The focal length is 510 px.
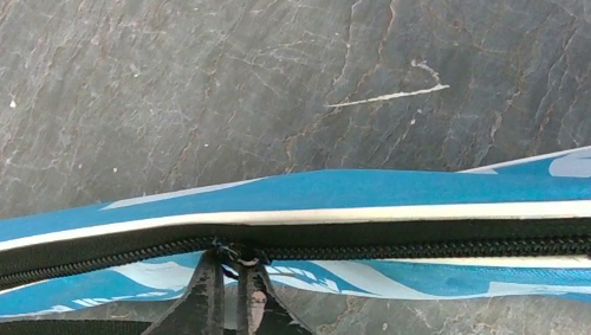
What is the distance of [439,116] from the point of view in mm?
298

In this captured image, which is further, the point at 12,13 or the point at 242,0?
the point at 12,13

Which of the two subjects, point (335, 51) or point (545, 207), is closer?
point (545, 207)

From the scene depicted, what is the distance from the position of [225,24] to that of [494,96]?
0.166m

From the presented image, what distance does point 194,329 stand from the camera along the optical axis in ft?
0.286

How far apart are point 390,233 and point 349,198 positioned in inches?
0.53

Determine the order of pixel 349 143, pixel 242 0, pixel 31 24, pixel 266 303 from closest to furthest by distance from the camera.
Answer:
pixel 266 303
pixel 349 143
pixel 242 0
pixel 31 24

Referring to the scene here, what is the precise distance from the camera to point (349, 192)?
12.5 centimetres

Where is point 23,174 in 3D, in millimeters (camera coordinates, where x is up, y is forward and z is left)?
(-4, 329, 185)

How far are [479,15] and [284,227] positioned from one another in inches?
9.38

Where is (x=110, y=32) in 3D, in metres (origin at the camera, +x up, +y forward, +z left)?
(0.092, 0.342, 0.126)

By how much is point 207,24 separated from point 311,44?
0.229 ft

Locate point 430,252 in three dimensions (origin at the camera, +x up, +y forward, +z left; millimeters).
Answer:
(-18, 111, -28)

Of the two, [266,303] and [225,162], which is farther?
[225,162]

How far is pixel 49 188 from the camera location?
1.064 ft

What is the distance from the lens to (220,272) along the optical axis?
12.3 cm

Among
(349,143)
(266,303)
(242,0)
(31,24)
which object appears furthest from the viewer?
(31,24)

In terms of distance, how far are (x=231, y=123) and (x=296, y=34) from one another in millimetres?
67

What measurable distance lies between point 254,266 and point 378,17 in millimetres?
230

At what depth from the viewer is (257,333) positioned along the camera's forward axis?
0.087 m

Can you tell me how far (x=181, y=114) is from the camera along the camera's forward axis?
1.054 ft

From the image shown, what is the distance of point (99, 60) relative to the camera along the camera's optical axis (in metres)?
0.338

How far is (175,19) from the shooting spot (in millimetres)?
336
